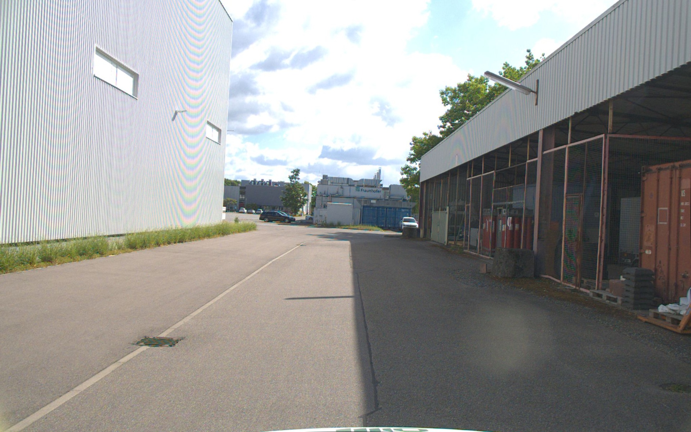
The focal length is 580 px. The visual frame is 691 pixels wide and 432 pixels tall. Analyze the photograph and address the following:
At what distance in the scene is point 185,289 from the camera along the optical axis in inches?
453

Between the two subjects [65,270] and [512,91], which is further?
[512,91]

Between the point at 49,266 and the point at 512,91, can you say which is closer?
the point at 49,266

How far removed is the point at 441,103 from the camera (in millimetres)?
53515

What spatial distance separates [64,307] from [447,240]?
25.2 metres

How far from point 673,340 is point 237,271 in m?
10.4

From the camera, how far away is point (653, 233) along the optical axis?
11488mm

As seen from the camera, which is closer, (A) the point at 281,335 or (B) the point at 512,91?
(A) the point at 281,335

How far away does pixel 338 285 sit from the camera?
12772 mm

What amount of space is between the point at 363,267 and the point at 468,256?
686 centimetres

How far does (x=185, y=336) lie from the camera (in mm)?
7524

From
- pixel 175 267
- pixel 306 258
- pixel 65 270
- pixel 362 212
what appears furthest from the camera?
pixel 362 212

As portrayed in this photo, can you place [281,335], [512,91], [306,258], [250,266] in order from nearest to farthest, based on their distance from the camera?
[281,335] → [250,266] → [512,91] → [306,258]

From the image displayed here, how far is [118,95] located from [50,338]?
17.5 metres

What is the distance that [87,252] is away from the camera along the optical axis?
1507 centimetres

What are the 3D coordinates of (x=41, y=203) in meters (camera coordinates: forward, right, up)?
(17.30, -9.22, 0.24)

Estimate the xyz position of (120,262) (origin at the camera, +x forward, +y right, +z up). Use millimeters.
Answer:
(15041, -5964, -1234)

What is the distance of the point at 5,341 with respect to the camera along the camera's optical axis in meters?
6.60

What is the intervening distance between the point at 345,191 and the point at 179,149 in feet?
154

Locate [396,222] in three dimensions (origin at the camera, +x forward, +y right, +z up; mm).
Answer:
(70855, 5491, -1175)

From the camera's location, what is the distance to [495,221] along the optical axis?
23.0 meters

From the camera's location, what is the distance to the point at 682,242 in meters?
10.4

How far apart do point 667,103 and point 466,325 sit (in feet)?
45.0
